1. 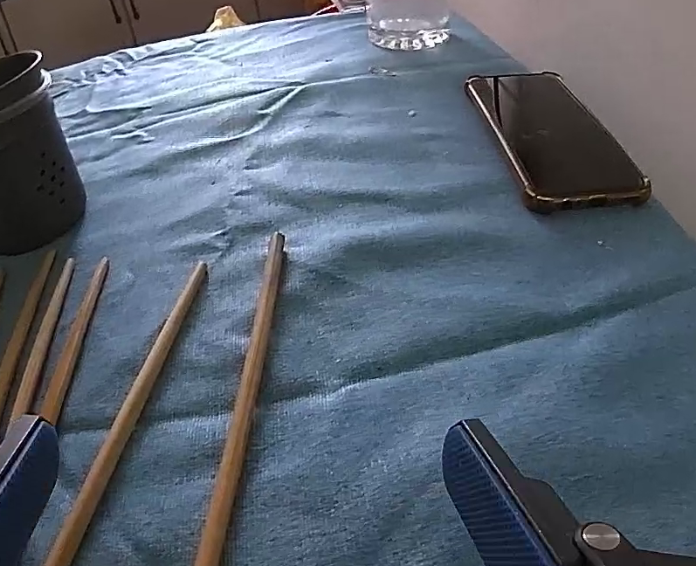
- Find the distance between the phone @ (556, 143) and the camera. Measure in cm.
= 30.5
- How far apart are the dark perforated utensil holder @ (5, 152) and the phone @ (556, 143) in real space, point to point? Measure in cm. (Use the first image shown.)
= 31.7
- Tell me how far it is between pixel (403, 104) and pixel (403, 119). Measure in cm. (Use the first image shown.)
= 2.3
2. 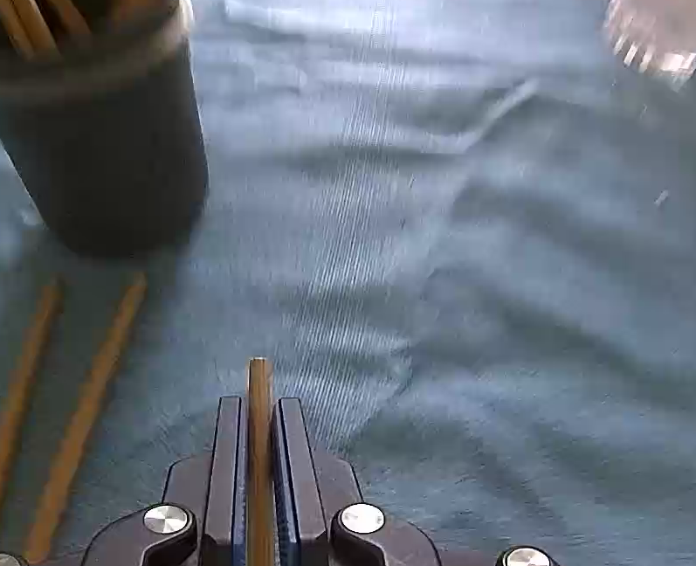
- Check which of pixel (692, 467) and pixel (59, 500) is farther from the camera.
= pixel (692, 467)
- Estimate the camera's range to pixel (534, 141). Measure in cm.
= 25.7
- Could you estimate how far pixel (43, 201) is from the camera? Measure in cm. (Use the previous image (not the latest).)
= 26.6
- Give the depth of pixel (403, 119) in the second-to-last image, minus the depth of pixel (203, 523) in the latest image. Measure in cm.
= 27.7
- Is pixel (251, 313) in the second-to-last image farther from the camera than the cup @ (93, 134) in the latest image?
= yes
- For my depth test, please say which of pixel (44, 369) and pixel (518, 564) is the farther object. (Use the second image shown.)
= pixel (44, 369)
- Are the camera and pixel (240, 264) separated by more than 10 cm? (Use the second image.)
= yes
